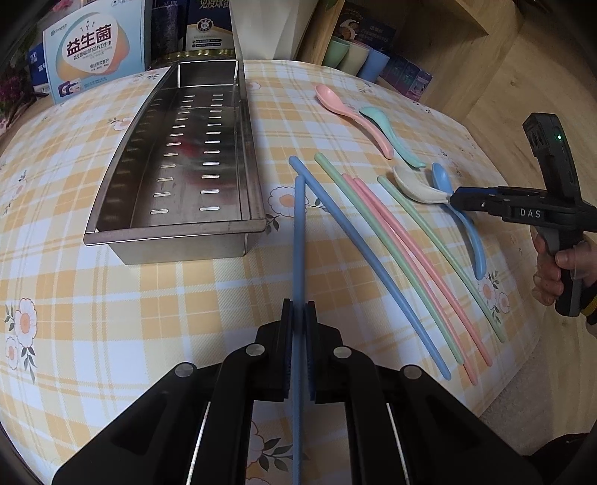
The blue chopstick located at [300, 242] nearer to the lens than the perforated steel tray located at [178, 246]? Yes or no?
No
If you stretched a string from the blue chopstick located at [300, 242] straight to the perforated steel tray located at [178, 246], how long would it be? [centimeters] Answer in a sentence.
Going straight from the blue chopstick located at [300, 242] to the perforated steel tray located at [178, 246] covers 7.8 centimeters.
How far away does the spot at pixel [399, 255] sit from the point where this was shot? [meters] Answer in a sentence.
From the viewpoint of this photo, the spot at pixel [399, 255] is 0.171 meters away.
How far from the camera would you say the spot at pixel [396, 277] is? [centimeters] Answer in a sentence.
The spot at pixel [396, 277] sits 16.2 centimeters from the camera.
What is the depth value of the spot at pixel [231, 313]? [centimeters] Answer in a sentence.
The spot at pixel [231, 313] appears at a camera distance of 12.3 centimeters.
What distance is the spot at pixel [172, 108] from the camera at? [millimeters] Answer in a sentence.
The range from the camera to the spot at pixel [172, 108] is 205 millimeters.
